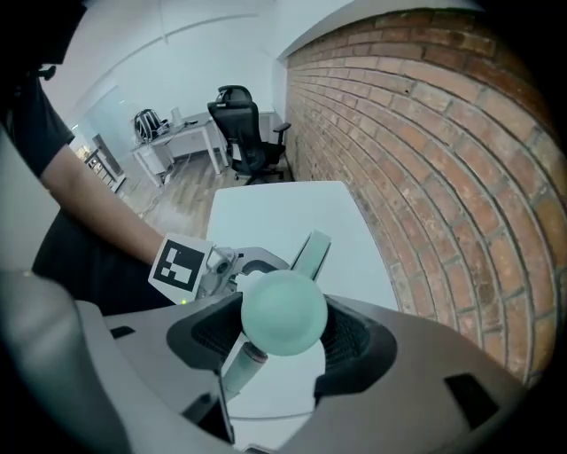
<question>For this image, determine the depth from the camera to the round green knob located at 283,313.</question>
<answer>I'd estimate 7.5 cm.</answer>
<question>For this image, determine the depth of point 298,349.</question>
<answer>I'd estimate 6.8 cm.</answer>
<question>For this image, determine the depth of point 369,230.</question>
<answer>I'd estimate 45.5 cm.</answer>
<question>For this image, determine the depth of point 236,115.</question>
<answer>I'd estimate 79.5 cm.</answer>
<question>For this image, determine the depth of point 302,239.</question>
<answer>I'd estimate 43.2 cm.</answer>
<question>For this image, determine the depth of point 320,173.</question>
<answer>I'd estimate 84.8 cm.</answer>
